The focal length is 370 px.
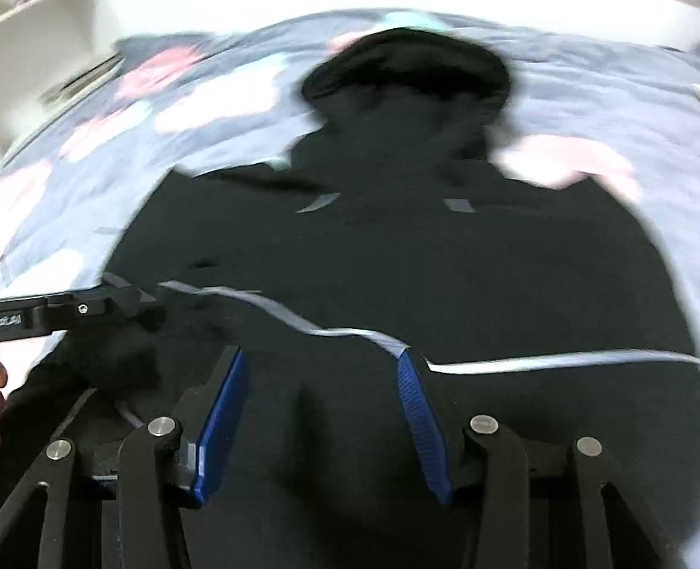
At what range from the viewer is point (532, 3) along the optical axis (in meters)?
0.535

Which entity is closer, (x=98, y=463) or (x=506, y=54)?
(x=98, y=463)

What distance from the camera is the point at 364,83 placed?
42.5 cm

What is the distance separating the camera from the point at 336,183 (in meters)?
0.339

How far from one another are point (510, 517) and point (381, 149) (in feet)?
1.125

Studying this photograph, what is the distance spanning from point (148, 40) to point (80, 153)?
55.5 centimetres

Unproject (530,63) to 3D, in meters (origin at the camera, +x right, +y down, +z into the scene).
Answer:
(0.319, -0.371, 0.497)

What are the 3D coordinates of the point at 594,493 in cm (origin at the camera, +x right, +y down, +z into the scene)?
(5.3, 4.5, 5.7)

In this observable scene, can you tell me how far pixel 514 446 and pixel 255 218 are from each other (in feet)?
0.993

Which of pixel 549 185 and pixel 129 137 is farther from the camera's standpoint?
pixel 129 137

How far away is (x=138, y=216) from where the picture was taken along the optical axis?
327mm

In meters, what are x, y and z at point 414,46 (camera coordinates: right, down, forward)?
(0.080, -0.275, 0.363)

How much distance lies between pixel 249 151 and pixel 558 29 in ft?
2.311

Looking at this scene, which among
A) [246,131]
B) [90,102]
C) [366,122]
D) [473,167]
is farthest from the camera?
[90,102]

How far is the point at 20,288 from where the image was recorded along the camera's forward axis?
0.339 m

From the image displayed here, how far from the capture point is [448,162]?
1.046 feet

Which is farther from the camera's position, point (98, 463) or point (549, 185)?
point (549, 185)

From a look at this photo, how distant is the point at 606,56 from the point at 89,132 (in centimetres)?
109.0

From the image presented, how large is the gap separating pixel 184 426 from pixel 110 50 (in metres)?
1.377

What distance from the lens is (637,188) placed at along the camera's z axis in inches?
11.92

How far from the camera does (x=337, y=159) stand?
0.346 meters

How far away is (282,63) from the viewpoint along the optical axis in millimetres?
610

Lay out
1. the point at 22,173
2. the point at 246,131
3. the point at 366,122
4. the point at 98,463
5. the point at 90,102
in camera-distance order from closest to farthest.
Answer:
the point at 98,463, the point at 366,122, the point at 246,131, the point at 22,173, the point at 90,102
